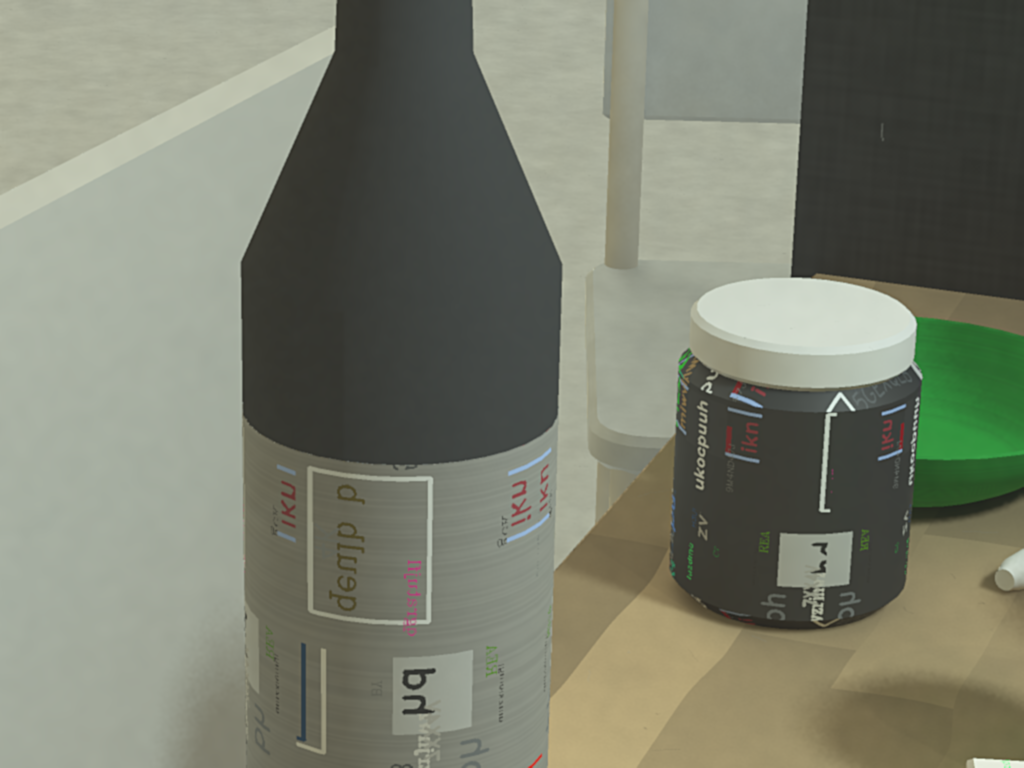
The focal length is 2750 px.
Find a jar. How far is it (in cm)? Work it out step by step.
Pixel: (795, 452)
Edges: (788, 628), (804, 278)
Size in pixels = √((804 − 788)² + (628 − 278)²) = 350 px
Physical size ≈ 11.8 cm
Distance from the camera = focal length × physical size / size in pixels = 2750 × 11.8 / 350 = 92.7 cm
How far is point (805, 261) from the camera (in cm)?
125.3
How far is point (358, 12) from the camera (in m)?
0.617
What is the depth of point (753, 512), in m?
0.882
